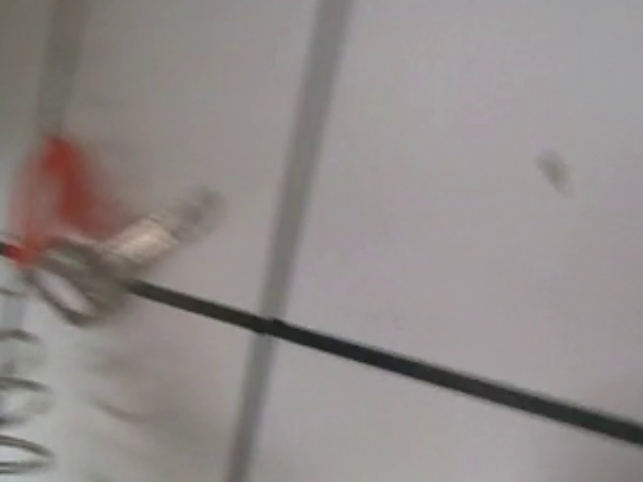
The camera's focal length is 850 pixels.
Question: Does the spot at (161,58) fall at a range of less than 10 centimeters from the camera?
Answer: no

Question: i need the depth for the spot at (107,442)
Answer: Around 22.3 centimeters.

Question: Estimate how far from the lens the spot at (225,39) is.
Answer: About 21.6 centimeters.

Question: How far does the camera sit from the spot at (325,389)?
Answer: Estimated at 18.0 centimeters.

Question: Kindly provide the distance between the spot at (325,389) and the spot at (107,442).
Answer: I get 7.3 centimeters.

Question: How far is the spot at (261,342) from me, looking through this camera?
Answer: Roughly 19.4 centimeters from the viewpoint.

